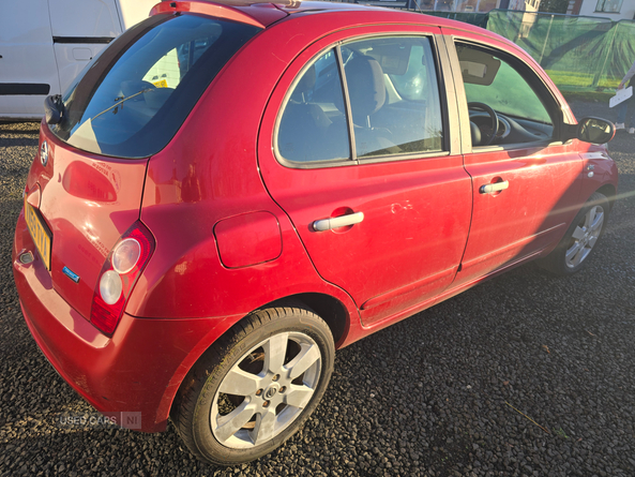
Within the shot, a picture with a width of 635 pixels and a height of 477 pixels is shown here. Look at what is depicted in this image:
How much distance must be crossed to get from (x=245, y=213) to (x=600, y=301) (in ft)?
9.63

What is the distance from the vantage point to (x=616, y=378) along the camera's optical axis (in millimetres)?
2421

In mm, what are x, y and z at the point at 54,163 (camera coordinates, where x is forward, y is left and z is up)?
(1691, 1045, 297)

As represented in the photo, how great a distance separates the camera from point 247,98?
147 centimetres

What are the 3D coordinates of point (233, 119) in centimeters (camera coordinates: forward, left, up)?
(144, 28, 40)

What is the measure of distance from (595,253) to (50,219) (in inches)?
166

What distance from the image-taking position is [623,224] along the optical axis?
179 inches

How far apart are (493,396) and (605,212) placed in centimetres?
212

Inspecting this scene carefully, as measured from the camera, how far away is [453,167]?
6.97 ft

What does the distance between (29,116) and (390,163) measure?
19.3 feet

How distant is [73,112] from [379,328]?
1.72m

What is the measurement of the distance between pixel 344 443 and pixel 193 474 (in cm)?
66

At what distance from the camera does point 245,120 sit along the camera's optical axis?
1.46m

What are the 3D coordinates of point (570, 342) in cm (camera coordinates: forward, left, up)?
(270, -159, -65)

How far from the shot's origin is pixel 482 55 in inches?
106

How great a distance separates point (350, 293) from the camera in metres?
1.86

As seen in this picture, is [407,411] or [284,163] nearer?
[284,163]

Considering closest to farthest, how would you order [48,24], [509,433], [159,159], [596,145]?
[159,159] → [509,433] → [596,145] → [48,24]

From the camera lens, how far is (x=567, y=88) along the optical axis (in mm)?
12819

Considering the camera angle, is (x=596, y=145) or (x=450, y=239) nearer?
(x=450, y=239)

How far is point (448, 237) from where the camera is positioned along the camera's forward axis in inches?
84.6

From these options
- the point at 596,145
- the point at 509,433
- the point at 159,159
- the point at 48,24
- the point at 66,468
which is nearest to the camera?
the point at 159,159

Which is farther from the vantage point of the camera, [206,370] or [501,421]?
[501,421]
